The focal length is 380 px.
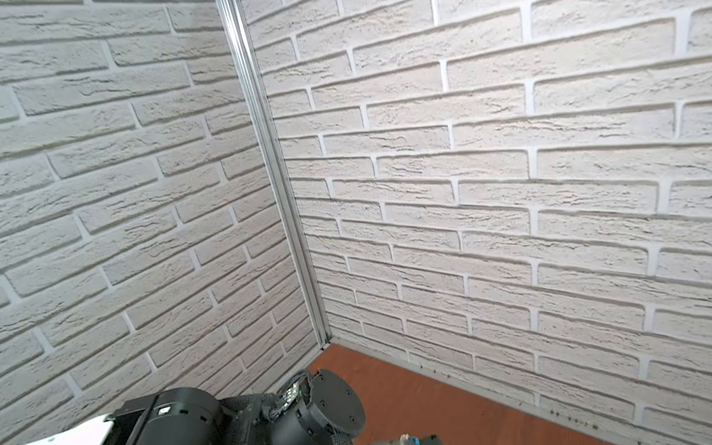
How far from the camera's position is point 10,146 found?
0.624 meters

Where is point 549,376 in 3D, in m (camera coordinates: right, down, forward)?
(0.379, 0.281, 0.688)

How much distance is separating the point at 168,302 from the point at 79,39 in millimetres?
448

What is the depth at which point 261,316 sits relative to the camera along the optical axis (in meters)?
0.972

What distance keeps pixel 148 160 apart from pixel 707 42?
34.26 inches

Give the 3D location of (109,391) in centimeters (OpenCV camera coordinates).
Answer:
(-44.9, 29.2, 72.8)

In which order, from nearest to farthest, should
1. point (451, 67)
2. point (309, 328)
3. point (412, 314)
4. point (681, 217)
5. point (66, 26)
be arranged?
point (681, 217)
point (451, 67)
point (66, 26)
point (412, 314)
point (309, 328)

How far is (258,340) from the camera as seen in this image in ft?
3.175

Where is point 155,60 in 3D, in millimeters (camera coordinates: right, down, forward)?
(-368, -277, 771)

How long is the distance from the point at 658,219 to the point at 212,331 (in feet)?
2.840

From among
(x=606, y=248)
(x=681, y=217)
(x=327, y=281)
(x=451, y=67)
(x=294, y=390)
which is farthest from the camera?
(x=327, y=281)

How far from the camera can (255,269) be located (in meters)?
0.952

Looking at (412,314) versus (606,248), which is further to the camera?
(412,314)

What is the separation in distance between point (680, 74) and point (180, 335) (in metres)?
0.937

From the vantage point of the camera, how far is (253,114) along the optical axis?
3.046ft

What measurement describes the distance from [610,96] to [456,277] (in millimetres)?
397

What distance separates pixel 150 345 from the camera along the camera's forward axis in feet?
2.558

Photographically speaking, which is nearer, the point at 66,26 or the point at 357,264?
the point at 66,26

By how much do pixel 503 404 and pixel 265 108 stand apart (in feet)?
2.681

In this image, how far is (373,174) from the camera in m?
0.799

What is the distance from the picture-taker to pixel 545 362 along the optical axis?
681 mm

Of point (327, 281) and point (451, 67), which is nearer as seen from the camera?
point (451, 67)

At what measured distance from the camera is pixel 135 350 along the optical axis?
75.8 centimetres
